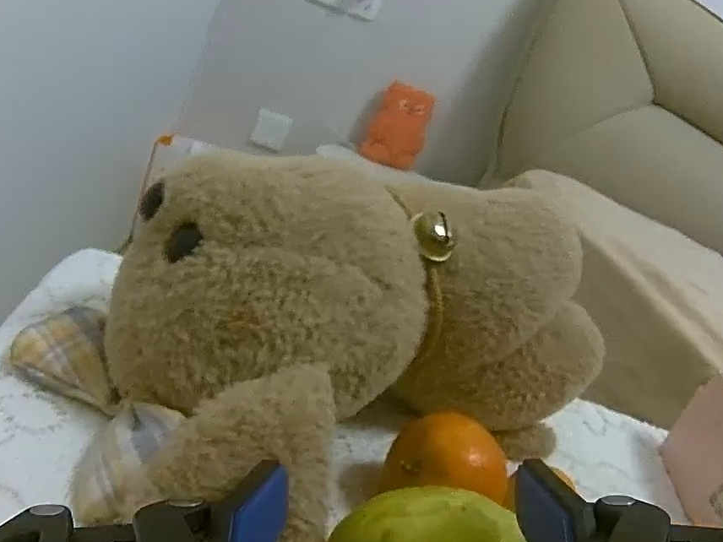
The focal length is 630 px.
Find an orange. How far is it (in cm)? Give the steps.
Location: (441, 449)
Edges: (389, 448), (507, 462)
Span in the image = sqrt((507 - 389)^2 + (462 - 448)^2) = 119 px
Actual span: about 4.3 cm
Distance = focal length * actual span / span in the image = 630 * 4.3 / 119 = 22.8 cm
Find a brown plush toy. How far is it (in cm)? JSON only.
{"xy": [277, 293], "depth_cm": 18.9}
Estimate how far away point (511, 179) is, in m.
1.41
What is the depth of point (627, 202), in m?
1.40
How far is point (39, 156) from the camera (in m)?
0.70
